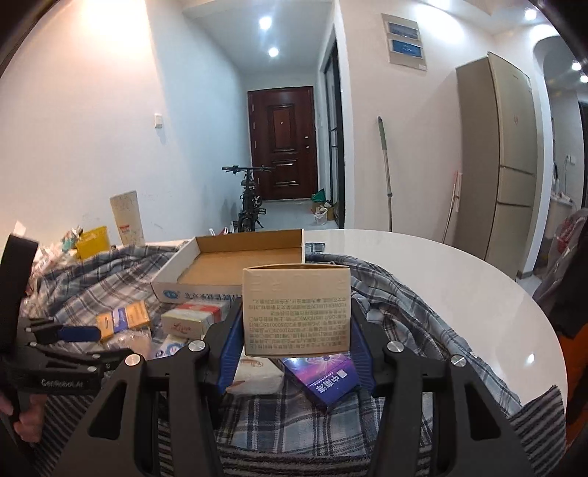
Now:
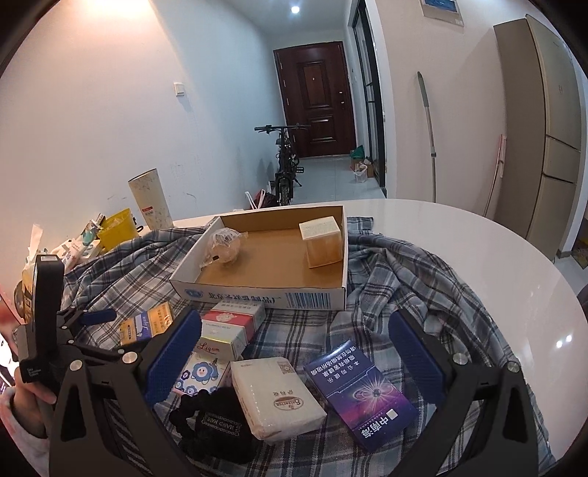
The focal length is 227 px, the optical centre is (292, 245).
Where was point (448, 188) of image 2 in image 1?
[403, 226]
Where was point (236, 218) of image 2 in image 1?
[208, 239]
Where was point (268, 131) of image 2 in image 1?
[235, 171]
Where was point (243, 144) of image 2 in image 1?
[210, 183]
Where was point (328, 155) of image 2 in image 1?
[291, 198]
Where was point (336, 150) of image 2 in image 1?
[298, 193]
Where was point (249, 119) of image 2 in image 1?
[218, 158]
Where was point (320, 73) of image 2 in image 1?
[289, 117]
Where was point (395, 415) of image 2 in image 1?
[345, 374]
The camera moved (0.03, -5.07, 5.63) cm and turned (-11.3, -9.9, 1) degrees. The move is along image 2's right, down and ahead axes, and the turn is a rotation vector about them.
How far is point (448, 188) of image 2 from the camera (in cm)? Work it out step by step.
Match in image 1: (403, 226)
Lens distortion: too large to triangulate
Depth ≈ 127.3 cm
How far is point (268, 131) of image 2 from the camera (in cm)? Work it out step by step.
Match in image 1: (235, 171)
Lens distortion: too large to triangulate
Depth ≈ 181.9 cm
